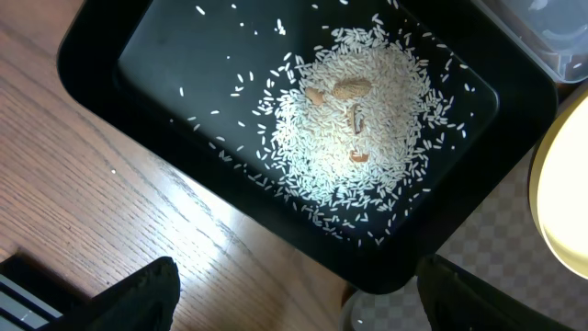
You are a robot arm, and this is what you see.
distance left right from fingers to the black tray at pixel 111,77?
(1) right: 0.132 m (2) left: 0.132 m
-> 2
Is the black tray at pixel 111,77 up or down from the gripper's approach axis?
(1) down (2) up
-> 2
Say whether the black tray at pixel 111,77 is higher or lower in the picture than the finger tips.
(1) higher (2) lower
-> 1
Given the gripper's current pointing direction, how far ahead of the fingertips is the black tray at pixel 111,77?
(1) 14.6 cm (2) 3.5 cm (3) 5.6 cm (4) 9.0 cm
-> 1
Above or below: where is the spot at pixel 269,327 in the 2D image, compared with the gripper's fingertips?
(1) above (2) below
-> 2
